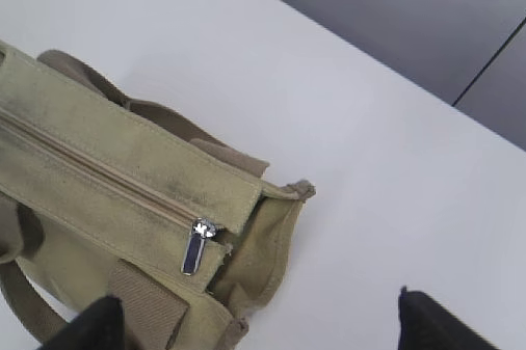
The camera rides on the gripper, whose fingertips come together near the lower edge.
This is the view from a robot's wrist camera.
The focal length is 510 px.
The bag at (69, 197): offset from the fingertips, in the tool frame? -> Move the gripper 0.116 metres to the left, 0.039 metres down and 0.200 metres forward.
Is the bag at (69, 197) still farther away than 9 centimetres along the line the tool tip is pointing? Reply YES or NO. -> YES
